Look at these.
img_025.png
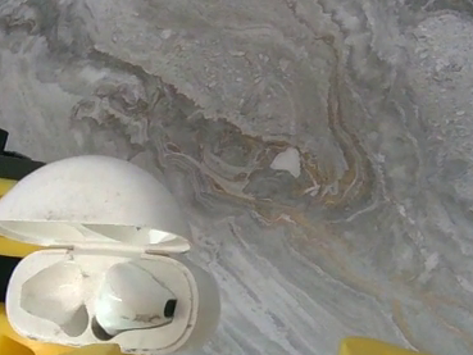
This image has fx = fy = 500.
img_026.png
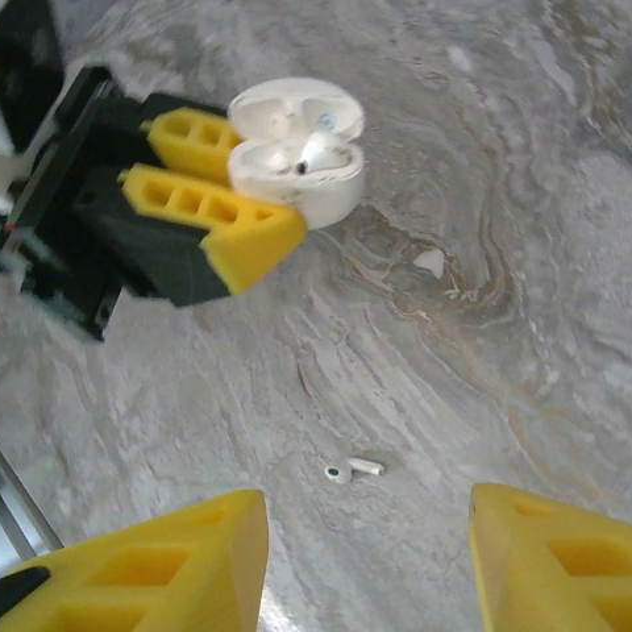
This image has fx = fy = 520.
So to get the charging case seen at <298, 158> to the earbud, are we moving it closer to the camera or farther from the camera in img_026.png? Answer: farther
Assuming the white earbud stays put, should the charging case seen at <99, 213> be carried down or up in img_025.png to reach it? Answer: down
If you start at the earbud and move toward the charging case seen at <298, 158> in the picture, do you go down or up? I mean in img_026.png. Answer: up
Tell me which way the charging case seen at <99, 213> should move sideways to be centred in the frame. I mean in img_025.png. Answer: right
